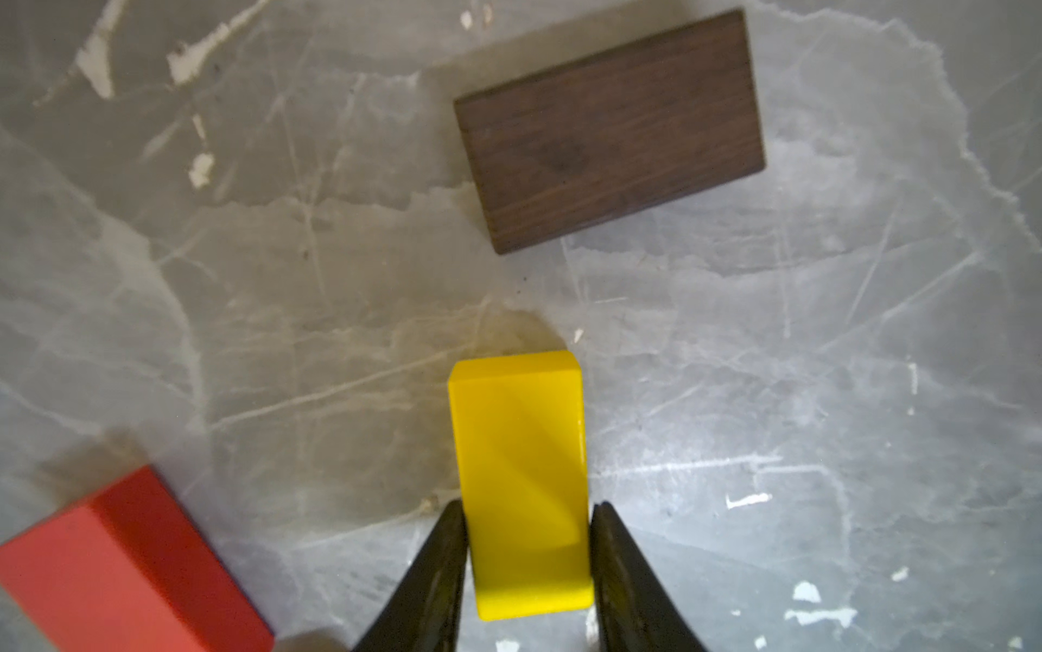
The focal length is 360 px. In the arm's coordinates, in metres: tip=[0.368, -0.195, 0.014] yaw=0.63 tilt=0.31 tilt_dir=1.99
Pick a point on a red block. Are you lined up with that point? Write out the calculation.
Red block: pixel (125, 565)
Spot straight below the gripper: (524, 521)
Offset right in the image ≈ -0.094 m
Offset up in the image ≈ -0.001 m
Image right, in the arm's axes = (cos(yaw), sin(yaw)) = (cos(0.63), sin(0.63)) = (0.808, 0.589)
Image up, in the arm's axes = (-sin(yaw), cos(yaw)) = (-0.589, 0.808)
Move = offset right × image right + offset up × image up = -0.094 × (0.808, 0.589) + (-0.001) × (-0.589, 0.808) = (-0.075, -0.056) m
Target = tip + move = (0.368, -0.195) + (-0.075, -0.056) = (0.293, -0.251) m
Length of the move = √((-0.075)² + (-0.056)²) = 0.094 m
Lined up (within 0.02 m)? 0.094 ≥ 0.02, so no
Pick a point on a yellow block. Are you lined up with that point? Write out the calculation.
Yellow block: pixel (518, 451)
Spot straight below the gripper: (524, 521)
Offset right in the image ≈ -0.001 m
Offset up in the image ≈ 0.022 m
Image right, in the arm's axes = (cos(yaw), sin(yaw)) = (cos(0.63), sin(0.63)) = (0.808, 0.589)
Image up, in the arm's axes = (-sin(yaw), cos(yaw)) = (-0.589, 0.808)
Move = offset right × image right + offset up × image up = -0.001 × (0.808, 0.589) + 0.022 × (-0.589, 0.808) = (-0.014, 0.017) m
Target = tip + move = (0.368, -0.195) + (-0.014, 0.017) = (0.354, -0.178) m
Length of the move = √((-0.014)² + 0.017²) = 0.022 m
Lined up (within 0.02 m)? 0.022 ≥ 0.02, so no
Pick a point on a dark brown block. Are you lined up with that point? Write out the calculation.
Dark brown block: pixel (609, 130)
Spot straight below the gripper: (524, 521)
Offset right in the image ≈ 0.018 m
Offset up in the image ≈ 0.088 m
Image right, in the arm's axes = (cos(yaw), sin(yaw)) = (cos(0.63), sin(0.63)) = (0.808, 0.589)
Image up, in the arm's axes = (-sin(yaw), cos(yaw)) = (-0.589, 0.808)
Move = offset right × image right + offset up × image up = 0.018 × (0.808, 0.589) + 0.088 × (-0.589, 0.808) = (-0.037, 0.082) m
Target = tip + move = (0.368, -0.195) + (-0.037, 0.082) = (0.331, -0.113) m
Length of the move = √((-0.037)² + 0.082²) = 0.090 m
Lined up (within 0.02 m)? 0.090 ≥ 0.02, so no
